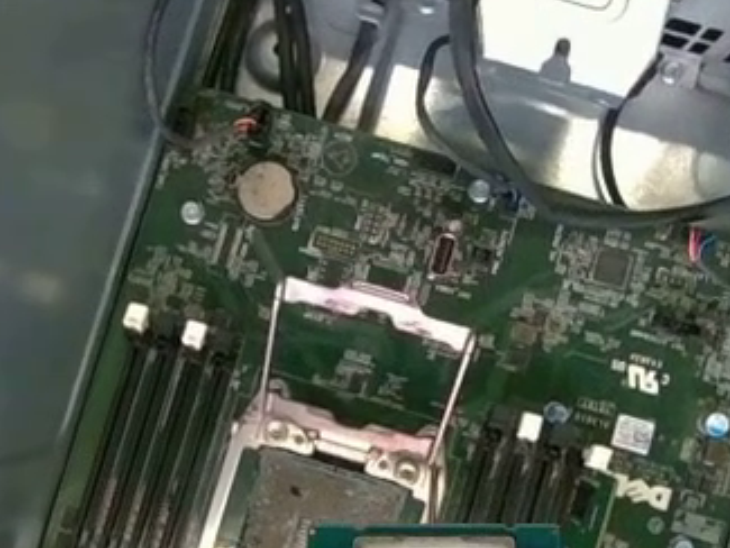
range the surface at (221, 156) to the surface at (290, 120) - 0.028 m
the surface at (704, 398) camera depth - 0.302 m
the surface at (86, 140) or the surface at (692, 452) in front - the surface at (86, 140)
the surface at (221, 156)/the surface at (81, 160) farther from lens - the surface at (221, 156)
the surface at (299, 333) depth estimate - 0.310 m
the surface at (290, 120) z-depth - 0.317 m
